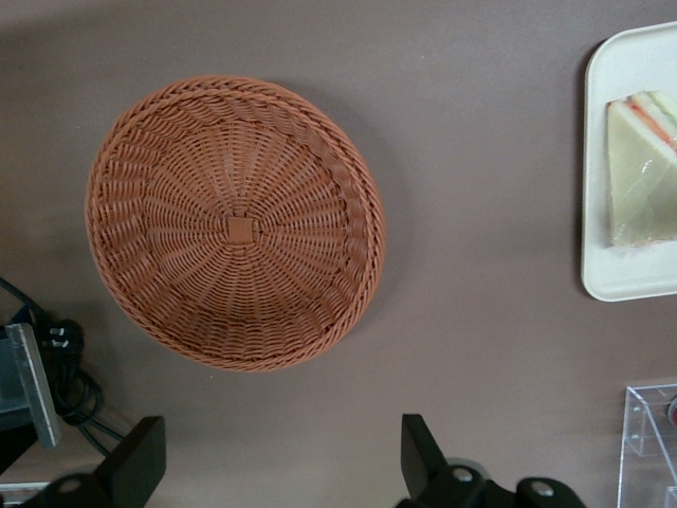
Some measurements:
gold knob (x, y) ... not in the image
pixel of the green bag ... not visible
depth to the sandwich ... 38.7 cm
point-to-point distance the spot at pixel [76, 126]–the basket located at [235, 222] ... 19.3 cm
